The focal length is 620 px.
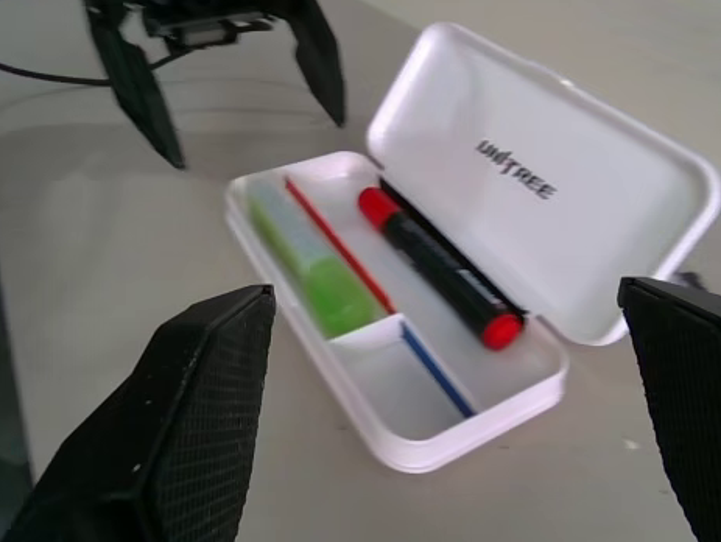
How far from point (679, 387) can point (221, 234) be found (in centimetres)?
30.1

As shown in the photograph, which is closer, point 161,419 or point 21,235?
point 161,419

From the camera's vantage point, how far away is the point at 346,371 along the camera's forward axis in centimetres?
27.1

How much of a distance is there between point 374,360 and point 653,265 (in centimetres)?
12.5

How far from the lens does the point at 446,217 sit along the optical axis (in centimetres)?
32.8

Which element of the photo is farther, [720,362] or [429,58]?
[429,58]

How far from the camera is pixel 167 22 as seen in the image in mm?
291

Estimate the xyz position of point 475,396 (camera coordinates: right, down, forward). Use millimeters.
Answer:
(48, 52, 255)

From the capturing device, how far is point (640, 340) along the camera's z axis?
94mm

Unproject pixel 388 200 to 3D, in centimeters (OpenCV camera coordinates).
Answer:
(1.6, -4.0, 34.7)

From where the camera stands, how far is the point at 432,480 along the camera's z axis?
22.9 cm

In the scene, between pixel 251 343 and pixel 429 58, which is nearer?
pixel 251 343

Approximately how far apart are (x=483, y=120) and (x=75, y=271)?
22.7cm

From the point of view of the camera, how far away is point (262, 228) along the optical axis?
0.341 metres

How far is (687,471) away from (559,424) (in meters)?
0.175

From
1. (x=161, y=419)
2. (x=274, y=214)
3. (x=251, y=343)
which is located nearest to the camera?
(x=161, y=419)

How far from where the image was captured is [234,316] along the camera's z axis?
85 millimetres

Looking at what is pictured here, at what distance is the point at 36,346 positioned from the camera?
29.0 cm

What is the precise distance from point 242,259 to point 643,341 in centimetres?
26.6

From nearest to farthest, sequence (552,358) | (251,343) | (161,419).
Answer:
(161,419) < (251,343) < (552,358)

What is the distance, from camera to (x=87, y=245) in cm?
34.5

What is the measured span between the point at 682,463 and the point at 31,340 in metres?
0.291

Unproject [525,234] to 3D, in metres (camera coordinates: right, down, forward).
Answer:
(0.079, -0.018, 0.290)
